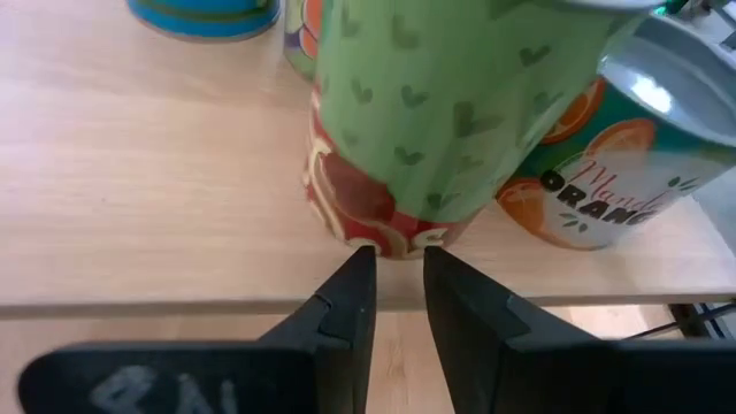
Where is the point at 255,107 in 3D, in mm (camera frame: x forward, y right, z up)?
(143, -42, 38)

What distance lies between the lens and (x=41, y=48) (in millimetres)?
135

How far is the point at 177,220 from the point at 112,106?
53 millimetres

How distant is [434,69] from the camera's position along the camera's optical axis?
0.06 meters

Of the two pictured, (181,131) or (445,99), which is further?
(181,131)

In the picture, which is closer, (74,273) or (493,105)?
(493,105)

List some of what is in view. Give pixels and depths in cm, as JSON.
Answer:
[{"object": "green can", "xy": [447, 104], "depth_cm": 6.8}, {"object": "orange-labelled can", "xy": [598, 173], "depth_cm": 10.6}]

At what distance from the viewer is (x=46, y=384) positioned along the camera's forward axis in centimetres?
3.4

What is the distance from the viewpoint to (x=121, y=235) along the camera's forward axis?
4.17 inches

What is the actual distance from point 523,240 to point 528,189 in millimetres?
21

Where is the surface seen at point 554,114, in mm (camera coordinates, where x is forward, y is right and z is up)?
(75, 38, 19)

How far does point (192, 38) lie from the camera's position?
6.17 inches

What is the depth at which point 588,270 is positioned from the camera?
0.13 metres

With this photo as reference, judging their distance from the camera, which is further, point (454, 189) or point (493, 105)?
point (454, 189)

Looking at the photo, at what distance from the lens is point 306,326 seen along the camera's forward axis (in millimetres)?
62

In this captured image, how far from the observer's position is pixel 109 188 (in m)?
0.11

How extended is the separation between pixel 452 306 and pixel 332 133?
1.91 inches

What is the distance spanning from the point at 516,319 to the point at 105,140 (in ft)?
0.43
